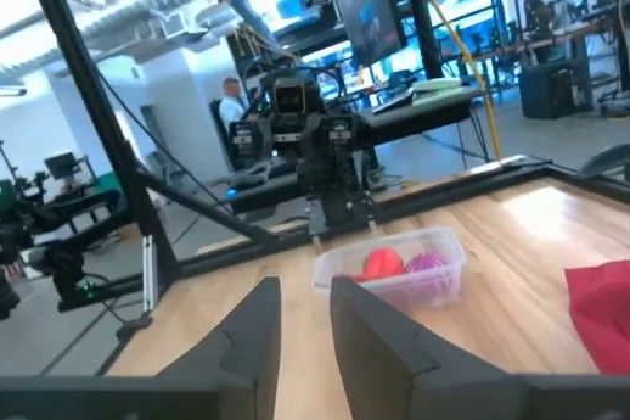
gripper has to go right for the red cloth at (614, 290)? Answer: Yes
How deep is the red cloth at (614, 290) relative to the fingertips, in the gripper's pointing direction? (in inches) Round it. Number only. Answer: 6
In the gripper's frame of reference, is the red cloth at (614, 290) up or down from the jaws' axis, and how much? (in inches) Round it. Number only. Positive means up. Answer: -3
